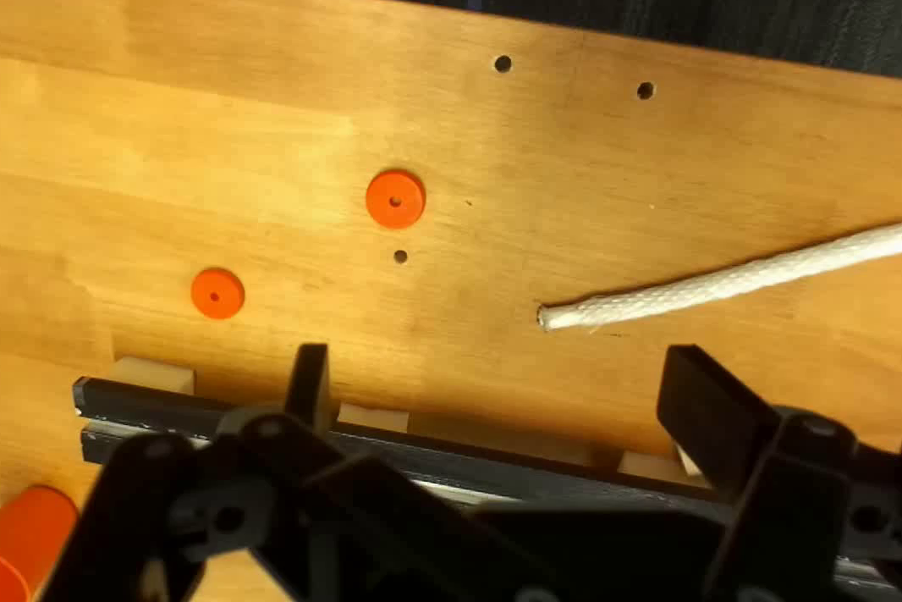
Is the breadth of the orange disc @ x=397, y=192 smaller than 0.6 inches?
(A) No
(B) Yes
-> (A) No
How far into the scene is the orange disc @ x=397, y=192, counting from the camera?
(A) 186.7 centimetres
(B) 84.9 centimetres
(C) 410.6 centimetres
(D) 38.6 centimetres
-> (D) 38.6 centimetres
